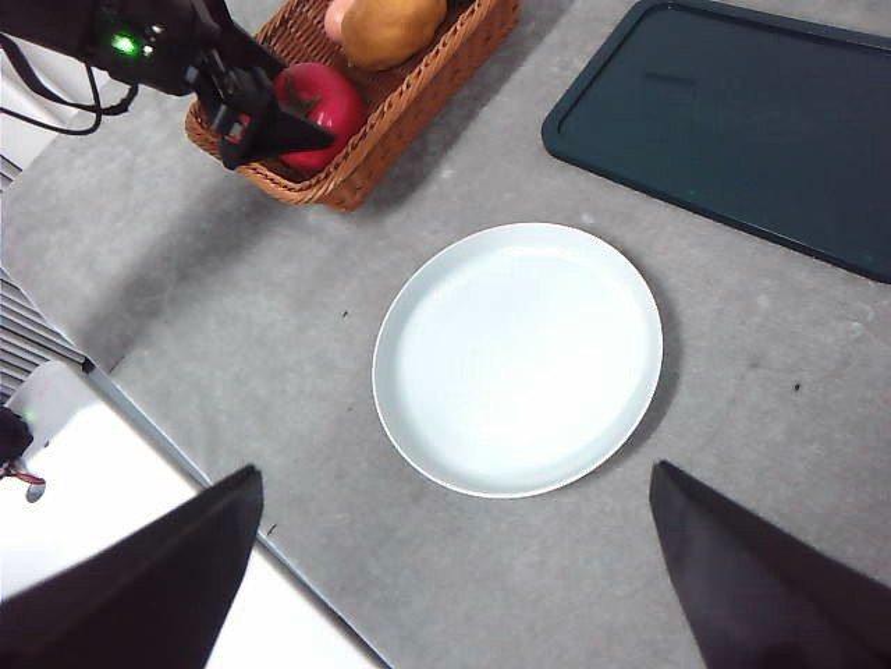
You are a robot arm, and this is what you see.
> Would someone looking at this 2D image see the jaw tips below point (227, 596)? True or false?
False.
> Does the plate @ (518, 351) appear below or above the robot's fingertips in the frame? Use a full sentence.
In the frame, the plate @ (518, 351) is above the robot's fingertips.
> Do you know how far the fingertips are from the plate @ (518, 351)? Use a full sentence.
The distance separating the plate from the fingertips is 28.5 cm.
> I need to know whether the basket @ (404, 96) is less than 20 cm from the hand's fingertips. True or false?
False.
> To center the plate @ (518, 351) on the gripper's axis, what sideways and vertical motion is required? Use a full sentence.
The in-plane displacement from the gripper axis to the plate @ (518, 351) amounts to 4.0 cm to the right and 8.6 cm down.
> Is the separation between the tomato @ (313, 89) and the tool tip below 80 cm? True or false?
True.
